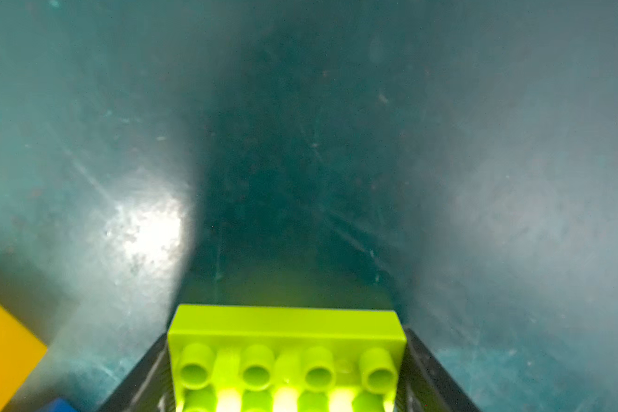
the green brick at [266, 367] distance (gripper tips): 19mm
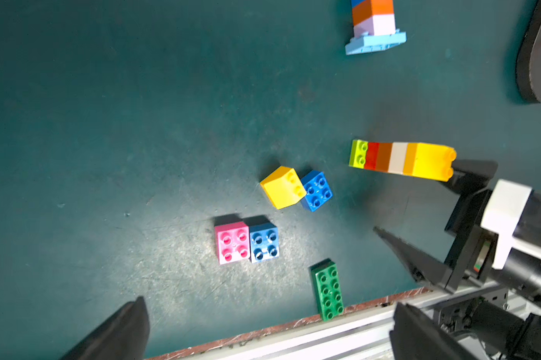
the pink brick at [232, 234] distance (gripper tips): 163mm
